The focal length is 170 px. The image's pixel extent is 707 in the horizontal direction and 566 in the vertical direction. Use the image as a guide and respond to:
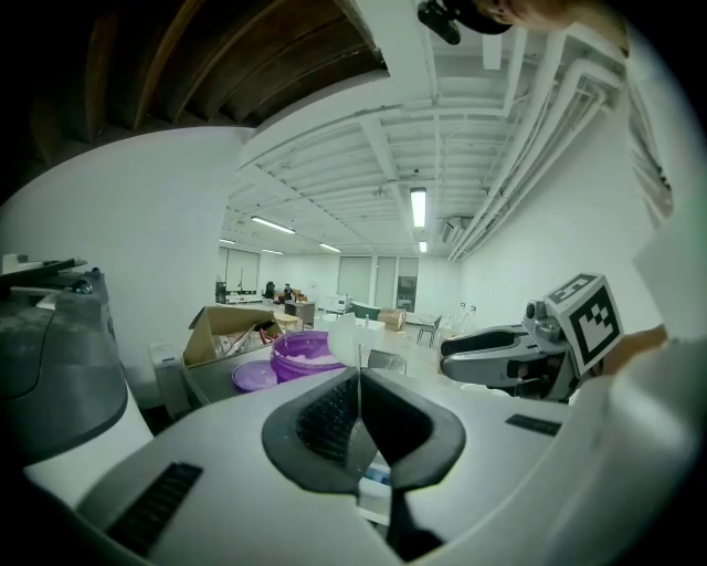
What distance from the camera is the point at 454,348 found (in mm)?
193

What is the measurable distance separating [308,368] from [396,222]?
368.2 cm

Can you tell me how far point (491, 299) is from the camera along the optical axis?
2397mm

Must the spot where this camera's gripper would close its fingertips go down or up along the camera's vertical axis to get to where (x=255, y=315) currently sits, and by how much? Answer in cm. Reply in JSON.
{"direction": "down", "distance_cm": 16.2}

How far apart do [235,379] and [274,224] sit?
3.64 m

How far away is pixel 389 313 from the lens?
4949 mm

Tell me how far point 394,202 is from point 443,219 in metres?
1.12

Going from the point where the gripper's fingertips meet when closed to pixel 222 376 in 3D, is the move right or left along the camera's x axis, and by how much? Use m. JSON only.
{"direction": "left", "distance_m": 0.370}

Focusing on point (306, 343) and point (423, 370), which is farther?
point (423, 370)

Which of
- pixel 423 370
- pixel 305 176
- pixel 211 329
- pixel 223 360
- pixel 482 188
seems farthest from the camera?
pixel 423 370

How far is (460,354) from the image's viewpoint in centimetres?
15.2

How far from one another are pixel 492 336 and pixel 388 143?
6.467ft

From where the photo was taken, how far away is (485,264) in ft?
9.12

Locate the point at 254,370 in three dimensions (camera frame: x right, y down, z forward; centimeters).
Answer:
(-29.0, 24.7, 40.8)

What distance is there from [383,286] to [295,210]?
3.16 m

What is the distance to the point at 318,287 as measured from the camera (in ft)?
16.93

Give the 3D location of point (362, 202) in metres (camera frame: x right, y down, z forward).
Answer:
(0.134, -1.472, 2.812)

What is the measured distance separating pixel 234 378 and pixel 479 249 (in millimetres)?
4286

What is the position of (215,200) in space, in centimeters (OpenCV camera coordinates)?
(-115.8, -70.3, 106.4)

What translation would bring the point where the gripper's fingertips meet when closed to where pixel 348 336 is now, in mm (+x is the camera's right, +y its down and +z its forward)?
(-13, -13, 17)

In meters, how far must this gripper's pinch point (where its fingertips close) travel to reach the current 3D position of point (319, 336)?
0.29

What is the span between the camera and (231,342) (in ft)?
2.69

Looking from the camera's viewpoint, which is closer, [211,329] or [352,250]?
[211,329]

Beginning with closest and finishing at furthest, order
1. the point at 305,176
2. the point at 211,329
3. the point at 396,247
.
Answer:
1. the point at 211,329
2. the point at 305,176
3. the point at 396,247

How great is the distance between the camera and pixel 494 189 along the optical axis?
4.248ft

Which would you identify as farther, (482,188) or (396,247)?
(396,247)

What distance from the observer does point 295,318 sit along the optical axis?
3922 mm
